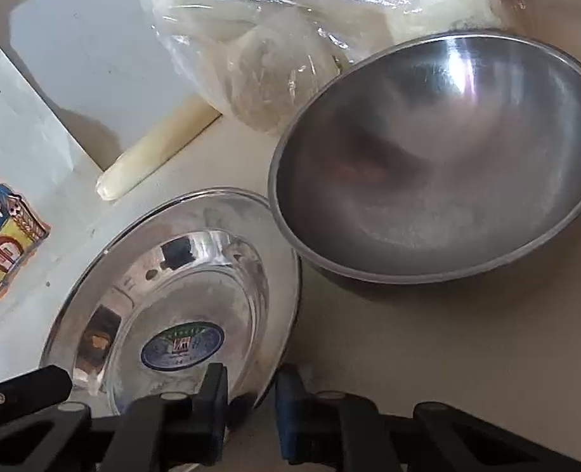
Question: distance the spot at pixel (x=113, y=200) and the spot at pixel (x=97, y=435)
(in metres)
Answer: 0.269

Question: Which sits in front relative to the camera, the spot at pixel (x=97, y=435) or the spot at pixel (x=327, y=261)?
Answer: spot at pixel (x=97, y=435)

Question: Checking: how far is the spot at pixel (x=113, y=200) from my camera right now, in metres?
Answer: 0.323

Question: Measure how far the spot at pixel (x=77, y=82) and the spot at pixel (x=383, y=168) are from each other. (in metres)
Answer: 0.233

Question: depth check: the spot at pixel (x=383, y=168) beyond the spot at pixel (x=77, y=82)? (yes/no)
Answer: No.

Question: What's the depth of the spot at pixel (x=314, y=275) in this frame, in metres?
Answer: 0.200

